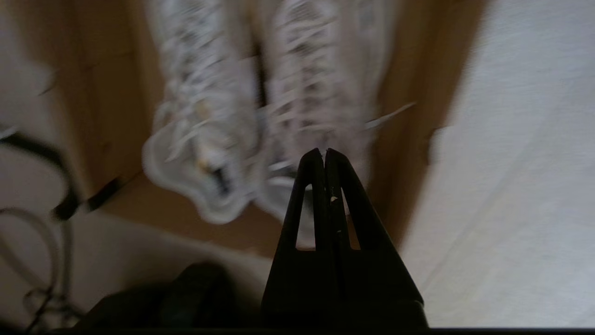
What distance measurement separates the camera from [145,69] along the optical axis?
342 mm

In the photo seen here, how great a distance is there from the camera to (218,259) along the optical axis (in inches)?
21.46

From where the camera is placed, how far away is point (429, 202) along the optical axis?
1.217 feet

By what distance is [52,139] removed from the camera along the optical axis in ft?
1.564

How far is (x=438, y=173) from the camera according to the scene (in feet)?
1.151

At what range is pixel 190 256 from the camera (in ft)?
1.864

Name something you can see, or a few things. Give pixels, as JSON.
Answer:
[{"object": "shoes", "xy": [304, 93]}]

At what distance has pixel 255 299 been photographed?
0.557 m

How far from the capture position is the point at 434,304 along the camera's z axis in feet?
1.504
